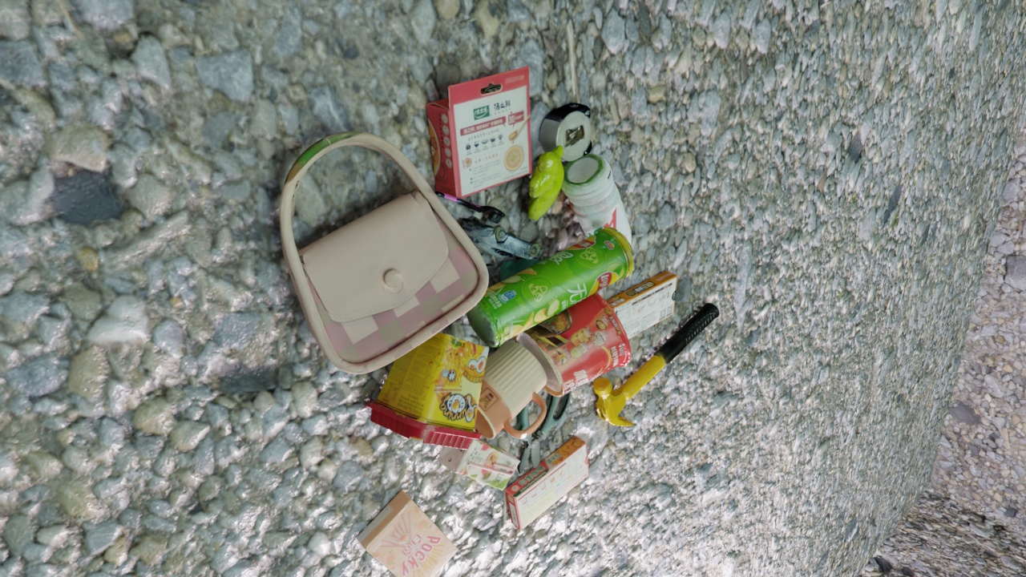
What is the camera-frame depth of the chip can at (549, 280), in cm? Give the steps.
Edges: (472, 327), (629, 243)
Real size across the line of sight ≈ 22.2 cm
Size in pixels = √((629 - 472)² + (327 - 243)²) = 178 px
Focal length ≈ 740 px
Distance = focal length · real size / size in pixels = 740 · 22.2 / 178 = 92.3 cm
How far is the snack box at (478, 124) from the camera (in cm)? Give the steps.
Edges: (478, 78), (478, 192)
Real size across the line of sight ≈ 12.7 cm
Size in pixels = 192 - 78 = 114 px
Distance = focal length · real size / size in pixels = 740 · 12.7 / 114 = 82.4 cm
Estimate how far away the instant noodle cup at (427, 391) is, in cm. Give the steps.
Edges: (367, 402), (478, 401)
Real size across the line of sight ≈ 13.1 cm
Size in pixels = √((478 - 367)² + (402 - 401)²) = 111 px
Distance = focal length · real size / size in pixels = 740 · 13.1 / 111 = 87.3 cm
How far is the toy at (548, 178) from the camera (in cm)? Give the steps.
Edges: (556, 146), (538, 219)
Real size across the line of sight ≈ 9.3 cm
Size in pixels = √((556 - 538)² + (219 - 146)²) = 75 px
Distance = focal length · real size / size in pixels = 740 · 9.3 / 75 = 91.8 cm
